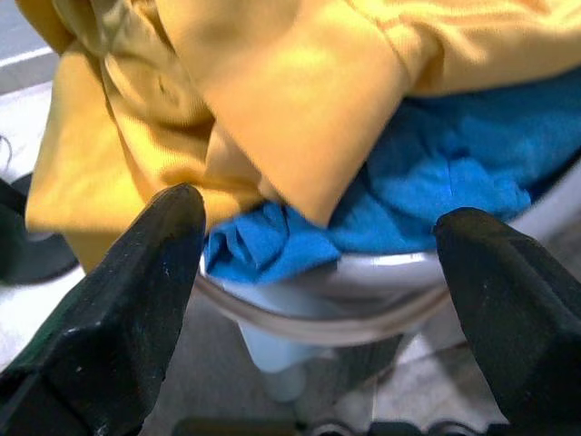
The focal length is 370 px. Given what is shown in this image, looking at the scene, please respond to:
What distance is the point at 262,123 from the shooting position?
0.131m

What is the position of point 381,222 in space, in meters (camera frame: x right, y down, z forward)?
(0.038, 0.005, 0.152)

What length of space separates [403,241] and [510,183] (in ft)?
0.181

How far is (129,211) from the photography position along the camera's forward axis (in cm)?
15.6

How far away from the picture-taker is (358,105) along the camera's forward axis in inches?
4.78

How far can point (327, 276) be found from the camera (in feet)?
0.500

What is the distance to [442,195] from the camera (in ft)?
0.482

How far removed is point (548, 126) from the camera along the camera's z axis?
15.4cm

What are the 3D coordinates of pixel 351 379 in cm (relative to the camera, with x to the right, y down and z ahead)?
(11.6, 32.5, 69.0)

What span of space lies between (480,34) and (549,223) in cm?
9.1

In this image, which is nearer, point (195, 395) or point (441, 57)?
point (441, 57)

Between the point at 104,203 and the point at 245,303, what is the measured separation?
0.108 metres

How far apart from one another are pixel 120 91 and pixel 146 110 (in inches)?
0.68

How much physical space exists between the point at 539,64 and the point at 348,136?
0.256ft

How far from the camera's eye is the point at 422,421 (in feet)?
2.139

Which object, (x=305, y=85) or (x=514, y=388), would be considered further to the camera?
(x=305, y=85)

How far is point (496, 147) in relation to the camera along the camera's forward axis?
155 millimetres

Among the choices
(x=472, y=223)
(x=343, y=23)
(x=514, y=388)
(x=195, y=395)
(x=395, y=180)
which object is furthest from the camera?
(x=195, y=395)

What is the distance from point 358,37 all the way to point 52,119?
149 mm

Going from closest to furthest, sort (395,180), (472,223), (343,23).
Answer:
(472,223), (343,23), (395,180)

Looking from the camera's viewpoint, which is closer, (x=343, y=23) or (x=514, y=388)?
(x=514, y=388)

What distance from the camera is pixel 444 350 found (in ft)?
2.310

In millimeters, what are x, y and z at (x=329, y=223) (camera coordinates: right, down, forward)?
(16, 6, 152)
